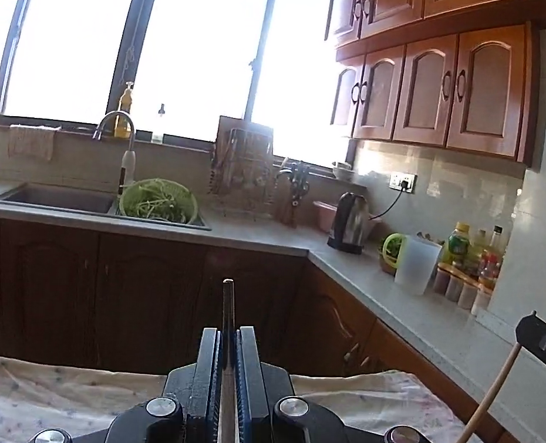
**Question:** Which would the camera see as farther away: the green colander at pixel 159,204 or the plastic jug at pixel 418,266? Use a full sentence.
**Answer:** From the camera's viewpoint, the farther of the green colander at pixel 159,204 and the plastic jug at pixel 418,266 is the green colander.

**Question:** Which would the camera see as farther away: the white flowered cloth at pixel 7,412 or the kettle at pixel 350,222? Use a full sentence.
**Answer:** From the camera's viewpoint, the farther of the white flowered cloth at pixel 7,412 and the kettle at pixel 350,222 is the kettle.

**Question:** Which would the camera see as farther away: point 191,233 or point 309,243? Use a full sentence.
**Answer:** From the camera's viewpoint, the farther of point 191,233 and point 309,243 is point 309,243.

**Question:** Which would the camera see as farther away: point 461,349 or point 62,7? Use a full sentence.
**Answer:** From the camera's viewpoint, the farther of point 461,349 and point 62,7 is point 62,7.

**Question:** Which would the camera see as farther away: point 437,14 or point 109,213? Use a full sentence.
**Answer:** From the camera's viewpoint, the farther of point 437,14 and point 109,213 is point 109,213.

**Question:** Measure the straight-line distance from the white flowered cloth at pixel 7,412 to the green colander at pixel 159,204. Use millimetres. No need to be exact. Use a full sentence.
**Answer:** In the real scene, the white flowered cloth at pixel 7,412 and the green colander at pixel 159,204 are separated by 1079mm, point to point.

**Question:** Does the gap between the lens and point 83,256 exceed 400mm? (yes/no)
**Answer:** Yes

